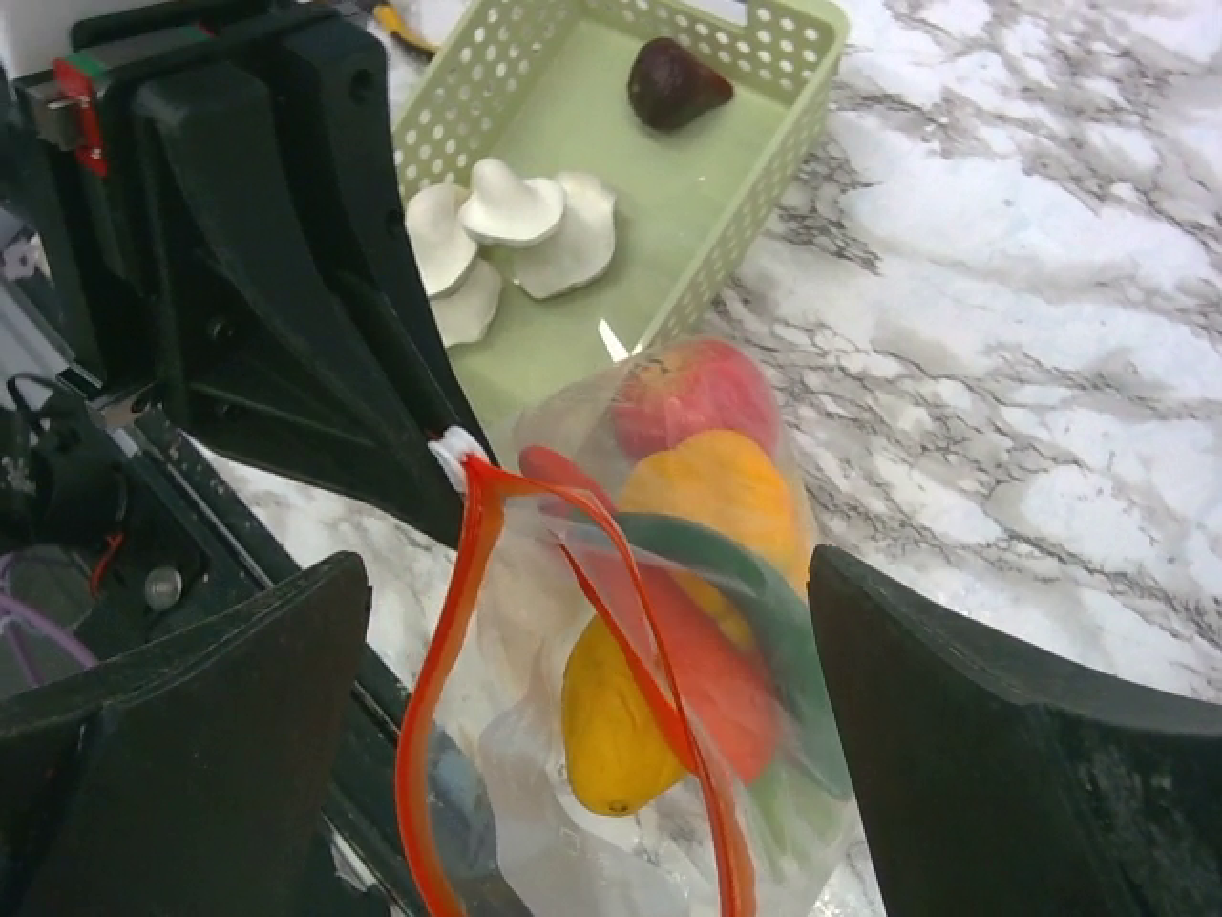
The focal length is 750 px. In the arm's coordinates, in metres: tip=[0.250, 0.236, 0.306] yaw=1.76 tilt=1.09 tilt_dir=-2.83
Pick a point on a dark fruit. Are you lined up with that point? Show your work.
Dark fruit: at (676, 86)
Where the gripper would land if lowered straight down: (724, 599)
Gap right in the image ≈ -0.011 m
Gap up in the image ≈ 0.299 m
Image right, in the arm's axes = (cos(yaw), sin(yaw)) = (cos(1.76), sin(1.76)) = (-0.188, 0.982)
Image up, in the arm's axes = (-sin(yaw), cos(yaw)) = (-0.982, -0.188)
Move = gap right × image right + gap up × image up = -0.011 × (-0.188, 0.982) + 0.299 × (-0.982, -0.188) = (-0.292, -0.067) m
New position = tip + move = (0.250, 0.236) + (-0.292, -0.067) = (-0.042, 0.169) m
Distance to move = √((-0.292)² + (-0.067)²) = 0.300 m
Lined up (within 0.02 m)? 0.300 ≥ 0.02, so no
